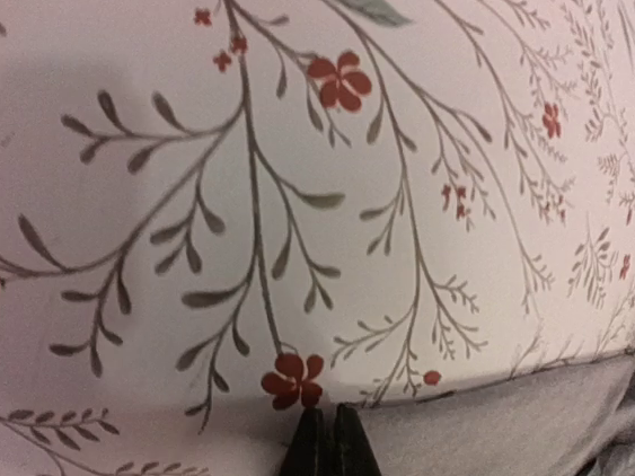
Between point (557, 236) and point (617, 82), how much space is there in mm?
96

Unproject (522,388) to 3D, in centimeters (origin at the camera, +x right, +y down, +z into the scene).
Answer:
(8.9, 6.6, 14.3)

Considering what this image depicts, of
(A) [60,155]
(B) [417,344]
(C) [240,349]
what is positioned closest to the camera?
(A) [60,155]

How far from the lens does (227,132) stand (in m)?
0.076

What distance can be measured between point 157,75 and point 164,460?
0.302 feet

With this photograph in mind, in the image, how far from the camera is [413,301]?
0.348 feet

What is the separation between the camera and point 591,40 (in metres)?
0.128

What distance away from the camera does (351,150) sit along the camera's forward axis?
0.089m

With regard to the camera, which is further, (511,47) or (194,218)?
(511,47)

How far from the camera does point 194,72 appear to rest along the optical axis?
0.071 meters

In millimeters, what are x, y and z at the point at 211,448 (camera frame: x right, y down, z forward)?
(-28, 55, 88)

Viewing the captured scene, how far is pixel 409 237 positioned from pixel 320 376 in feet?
0.144

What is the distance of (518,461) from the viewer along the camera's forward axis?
15.7 centimetres

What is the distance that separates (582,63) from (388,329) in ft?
0.456

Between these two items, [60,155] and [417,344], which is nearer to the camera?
[60,155]

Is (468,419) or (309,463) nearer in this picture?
(309,463)

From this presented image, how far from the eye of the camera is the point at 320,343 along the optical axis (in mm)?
96

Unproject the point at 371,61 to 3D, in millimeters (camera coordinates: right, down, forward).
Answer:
(13, -43, 86)

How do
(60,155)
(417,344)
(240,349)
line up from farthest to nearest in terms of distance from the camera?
(417,344) → (240,349) → (60,155)

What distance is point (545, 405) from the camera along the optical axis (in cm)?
15.6

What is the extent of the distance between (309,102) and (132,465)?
10.0 cm

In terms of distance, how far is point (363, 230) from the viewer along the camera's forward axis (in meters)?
0.094

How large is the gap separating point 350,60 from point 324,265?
0.049 meters
